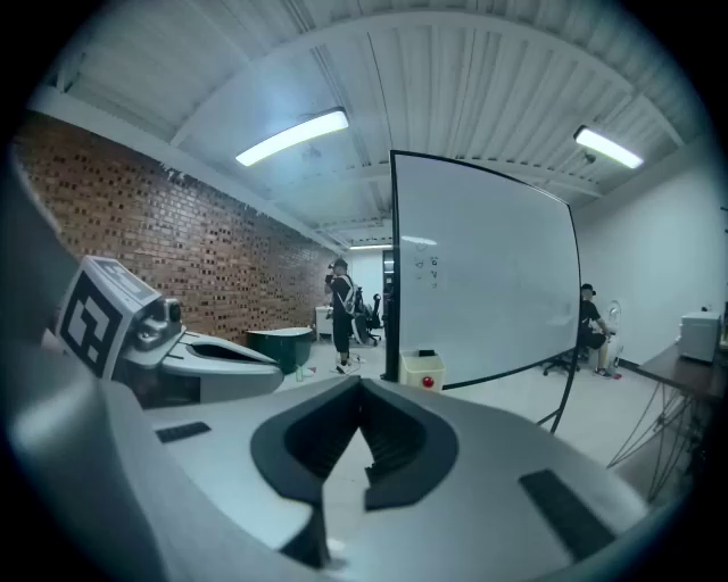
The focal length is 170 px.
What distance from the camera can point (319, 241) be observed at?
3954mm

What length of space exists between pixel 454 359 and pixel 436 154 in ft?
8.216

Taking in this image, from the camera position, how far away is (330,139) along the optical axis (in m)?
1.622

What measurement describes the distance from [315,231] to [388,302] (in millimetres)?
3818

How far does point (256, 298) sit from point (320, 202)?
2.019 m

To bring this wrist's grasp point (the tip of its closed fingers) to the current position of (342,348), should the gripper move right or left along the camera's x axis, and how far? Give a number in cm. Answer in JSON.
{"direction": "left", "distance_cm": 28.1}

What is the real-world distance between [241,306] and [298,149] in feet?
7.240

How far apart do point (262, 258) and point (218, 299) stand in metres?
0.967

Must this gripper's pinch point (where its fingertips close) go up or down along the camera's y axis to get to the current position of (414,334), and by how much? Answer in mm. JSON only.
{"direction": "down", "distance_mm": 93}

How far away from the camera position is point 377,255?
425.1 cm

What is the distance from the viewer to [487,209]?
1.857ft

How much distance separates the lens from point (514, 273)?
1.849 ft

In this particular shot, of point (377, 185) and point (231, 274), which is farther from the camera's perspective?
point (377, 185)

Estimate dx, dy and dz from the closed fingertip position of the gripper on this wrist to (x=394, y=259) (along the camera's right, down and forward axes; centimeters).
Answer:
(10.5, -14.9, 43.1)

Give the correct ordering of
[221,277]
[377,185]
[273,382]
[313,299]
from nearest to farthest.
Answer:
[273,382] → [221,277] → [377,185] → [313,299]

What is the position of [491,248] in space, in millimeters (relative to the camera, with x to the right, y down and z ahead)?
(494, -159, 560)

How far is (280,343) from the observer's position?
7.022ft

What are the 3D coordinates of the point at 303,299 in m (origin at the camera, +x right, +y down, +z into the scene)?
(-1.293, 0.211, 3.548)

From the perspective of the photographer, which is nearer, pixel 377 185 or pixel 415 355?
pixel 415 355

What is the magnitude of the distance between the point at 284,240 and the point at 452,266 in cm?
314.6

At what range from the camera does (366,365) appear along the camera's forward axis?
2658 millimetres

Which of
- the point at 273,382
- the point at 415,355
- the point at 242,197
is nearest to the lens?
the point at 273,382

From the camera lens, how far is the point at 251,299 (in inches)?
89.26

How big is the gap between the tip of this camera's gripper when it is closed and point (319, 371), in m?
2.729

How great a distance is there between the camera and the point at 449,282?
1.783 ft

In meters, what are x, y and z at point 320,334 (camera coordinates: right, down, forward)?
(-0.995, 1.038, 3.803)

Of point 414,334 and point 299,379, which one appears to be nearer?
point 414,334
